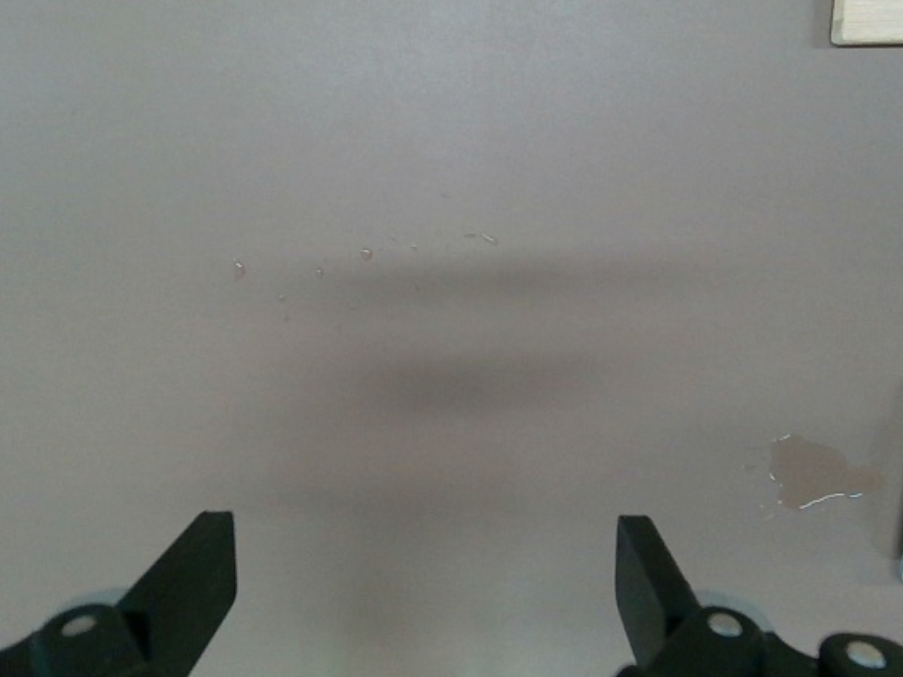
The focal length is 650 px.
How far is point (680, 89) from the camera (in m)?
0.480
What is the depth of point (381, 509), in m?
0.568
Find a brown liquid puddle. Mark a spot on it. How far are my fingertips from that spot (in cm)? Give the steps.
Where the fingertips would meet: pixel (428, 530), depth ≈ 16.4 cm
Brown liquid puddle: pixel (810, 471), depth ≈ 55.4 cm
Ahead = object depth − fingertip depth = 55.4 − 16.4 = 39.0 cm
Right of the fingertips ≈ 30.4 cm
Down from the fingertips ≈ 9.8 cm
Distance = √(ahead² + right² + down²) = √(39.0² + 30.4² + 9.8²) = 50.4 cm
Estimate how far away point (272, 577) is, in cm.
58.6
